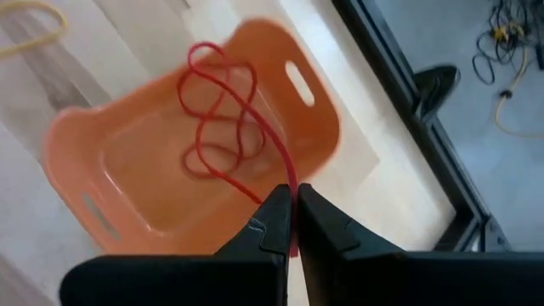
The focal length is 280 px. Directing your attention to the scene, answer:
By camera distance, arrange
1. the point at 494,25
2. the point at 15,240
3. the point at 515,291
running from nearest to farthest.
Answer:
the point at 515,291 → the point at 15,240 → the point at 494,25

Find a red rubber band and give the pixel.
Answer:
(223, 127)

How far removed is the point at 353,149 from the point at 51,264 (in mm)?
244

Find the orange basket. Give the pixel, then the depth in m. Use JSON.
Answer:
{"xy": [127, 195], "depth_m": 0.184}

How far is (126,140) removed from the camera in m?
0.186

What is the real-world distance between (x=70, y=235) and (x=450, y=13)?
7.218ft

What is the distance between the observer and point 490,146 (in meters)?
1.781

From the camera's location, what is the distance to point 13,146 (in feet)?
0.541

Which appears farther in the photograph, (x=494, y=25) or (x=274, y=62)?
(x=494, y=25)

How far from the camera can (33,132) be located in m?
0.169

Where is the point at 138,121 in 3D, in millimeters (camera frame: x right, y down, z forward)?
(-91, -20, 189)

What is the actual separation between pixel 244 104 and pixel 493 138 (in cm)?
217.2

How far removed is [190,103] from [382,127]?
18.9 cm

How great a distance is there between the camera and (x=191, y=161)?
0.663 ft

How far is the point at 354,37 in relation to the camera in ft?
0.898

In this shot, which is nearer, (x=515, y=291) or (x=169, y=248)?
(x=515, y=291)

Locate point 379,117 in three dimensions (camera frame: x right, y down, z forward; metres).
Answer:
(0.110, -0.033, 0.279)

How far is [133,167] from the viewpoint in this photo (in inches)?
7.36

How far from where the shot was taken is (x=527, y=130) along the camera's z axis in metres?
1.965
